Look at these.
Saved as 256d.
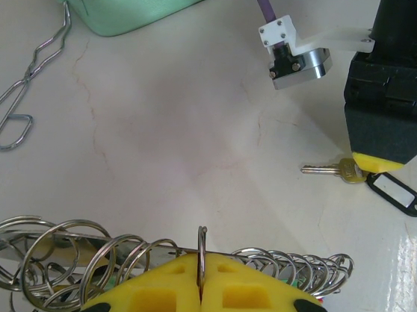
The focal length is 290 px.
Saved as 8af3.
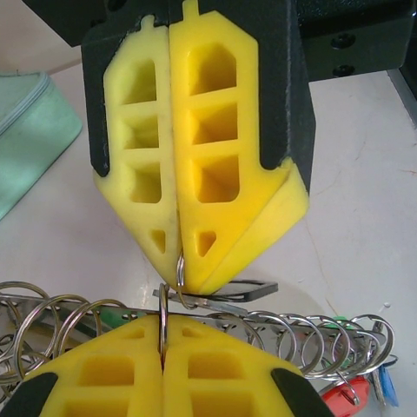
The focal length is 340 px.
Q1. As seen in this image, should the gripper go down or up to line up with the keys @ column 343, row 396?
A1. down

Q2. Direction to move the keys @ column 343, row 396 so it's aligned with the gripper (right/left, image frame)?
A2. left

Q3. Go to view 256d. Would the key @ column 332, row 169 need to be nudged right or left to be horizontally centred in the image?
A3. left

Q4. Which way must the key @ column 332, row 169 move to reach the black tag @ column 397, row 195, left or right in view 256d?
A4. right

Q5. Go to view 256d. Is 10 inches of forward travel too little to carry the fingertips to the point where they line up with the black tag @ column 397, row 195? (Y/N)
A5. N

